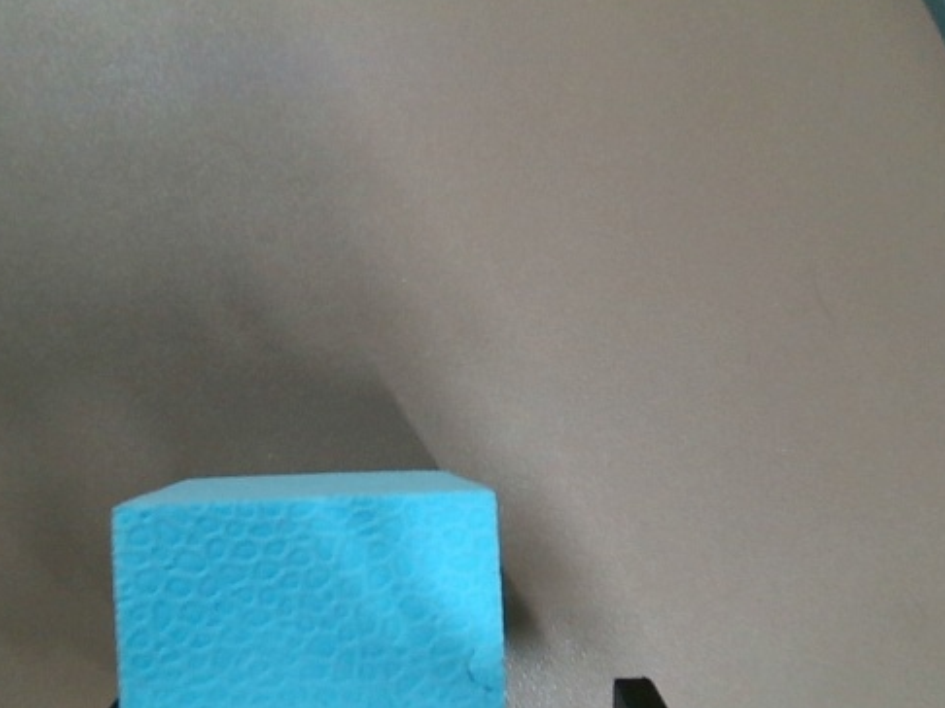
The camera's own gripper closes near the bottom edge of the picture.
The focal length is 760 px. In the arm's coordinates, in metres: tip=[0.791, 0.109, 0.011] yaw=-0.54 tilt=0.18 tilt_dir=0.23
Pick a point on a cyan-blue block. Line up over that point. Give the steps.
Cyan-blue block: at (312, 629)
Where the gripper would land: (394, 691)
Gap right in the picture ≈ -0.016 m
Gap up in the picture ≈ 0.027 m
Picture right, in the arm's axes = (cos(yaw), sin(yaw)) = (cos(-0.54), sin(-0.54)) = (0.858, -0.514)
Picture up, in the arm's axes = (-sin(yaw), cos(yaw)) = (0.514, 0.858)
Move = gap right · picture right + gap up · picture up = -0.016 · (0.858, -0.514) + 0.027 · (0.514, 0.858) = (0.000, 0.031) m
Goal = tip + move = (0.791, 0.109) + (0.000, 0.031) = (0.791, 0.140) m
Length of the move = √(0.000² + 0.031²) = 0.031 m
Already lined up (within 0.02 m)? 0.031 ≥ 0.02, so no
